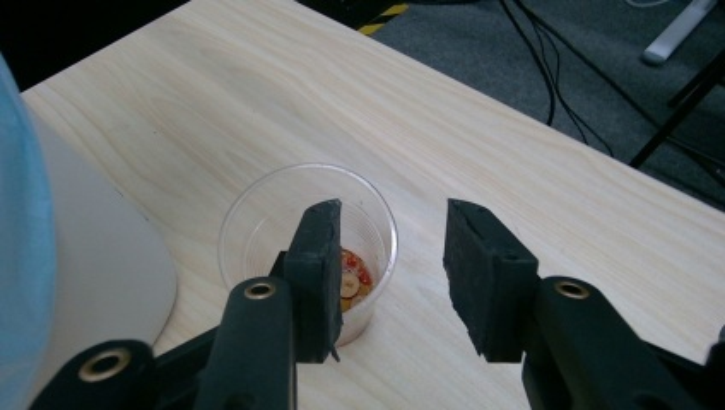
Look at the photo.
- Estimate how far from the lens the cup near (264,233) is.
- 6.5 in
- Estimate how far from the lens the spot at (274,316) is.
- 2.4 in
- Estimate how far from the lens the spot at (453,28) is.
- 54.4 in
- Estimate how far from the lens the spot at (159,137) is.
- 11.8 in
